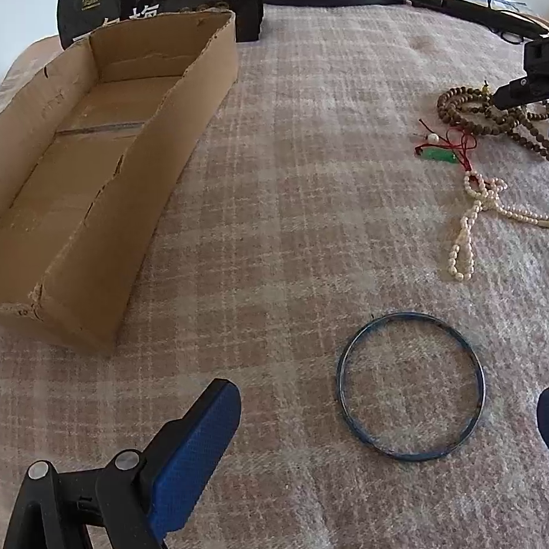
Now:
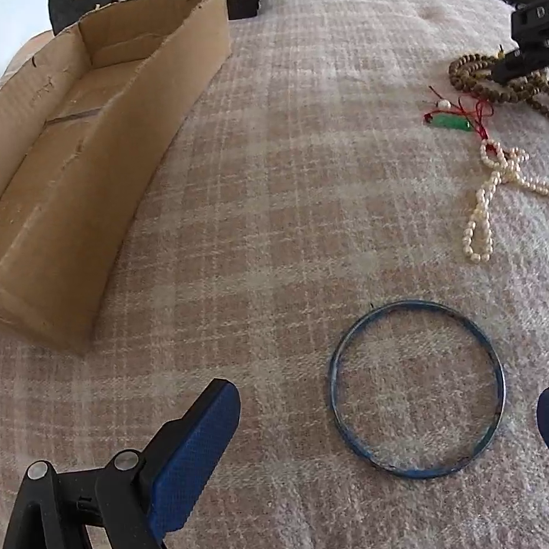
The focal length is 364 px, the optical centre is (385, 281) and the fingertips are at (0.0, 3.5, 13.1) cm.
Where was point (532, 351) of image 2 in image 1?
[507, 356]
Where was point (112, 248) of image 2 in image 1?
[137, 261]
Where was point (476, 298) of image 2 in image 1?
[459, 311]
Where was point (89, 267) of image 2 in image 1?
[118, 278]
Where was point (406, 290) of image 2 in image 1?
[401, 304]
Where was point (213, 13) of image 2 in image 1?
[226, 42]
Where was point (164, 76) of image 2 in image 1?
[185, 104]
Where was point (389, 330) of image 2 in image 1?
[387, 337]
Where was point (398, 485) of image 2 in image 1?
[396, 467]
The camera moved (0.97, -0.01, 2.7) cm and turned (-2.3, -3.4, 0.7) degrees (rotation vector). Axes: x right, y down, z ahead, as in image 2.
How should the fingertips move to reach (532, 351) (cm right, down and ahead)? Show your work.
Same point in image 1: (507, 356)
Lens distortion: too large to triangulate
Depth by eye ≈ 14.6 cm
Right of the camera ≈ 6.4 cm
Down from the camera ≈ 3.0 cm
Offset = (right, down, depth) - fingertips = (6.4, 3.0, 14.6) - (0.0, 3.5, 13.1) = (6.4, -0.5, 1.5) cm
Is that point where the fingertips would close? no
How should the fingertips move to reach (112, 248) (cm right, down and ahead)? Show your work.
Same point in image 1: (137, 261)
Lens distortion: too large to triangulate
Depth by eye ≈ 13.4 cm
Right of the camera ≈ -12.7 cm
Down from the camera ≈ -1.5 cm
Offset = (right, down, depth) - fingertips = (-12.7, -1.5, 13.4) - (0.0, 3.5, 13.1) = (-12.7, -5.0, 0.3) cm
Is that point where the fingertips would close? no
